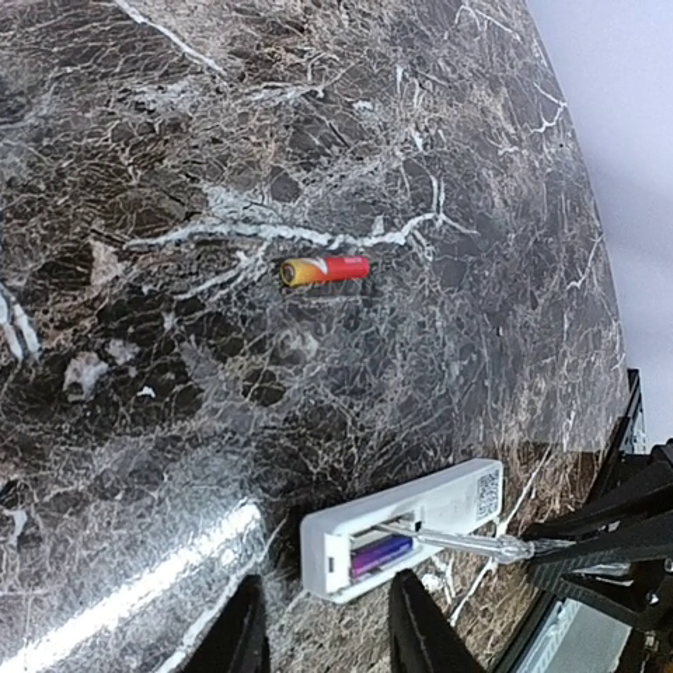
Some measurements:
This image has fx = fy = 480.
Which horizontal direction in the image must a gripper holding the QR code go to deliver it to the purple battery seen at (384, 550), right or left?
Left.

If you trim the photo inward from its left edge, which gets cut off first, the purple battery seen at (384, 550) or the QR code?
The purple battery.

